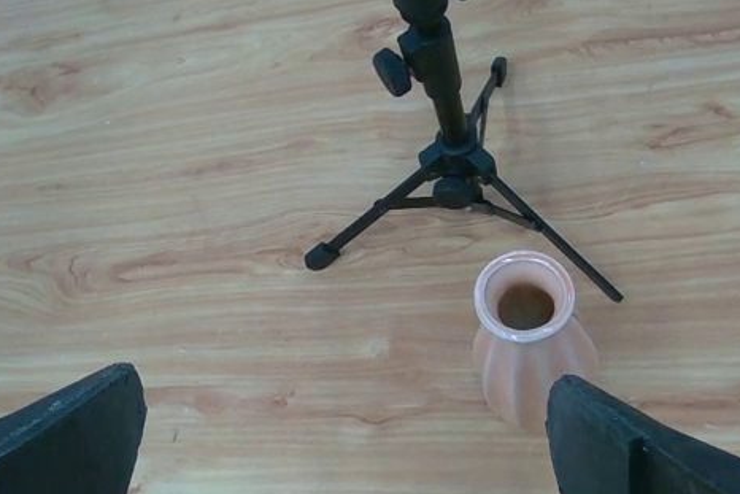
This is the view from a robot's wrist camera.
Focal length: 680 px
the peach vase near (532, 343) L-R distance from jaws (centimeters; use signs: + is left)	-7
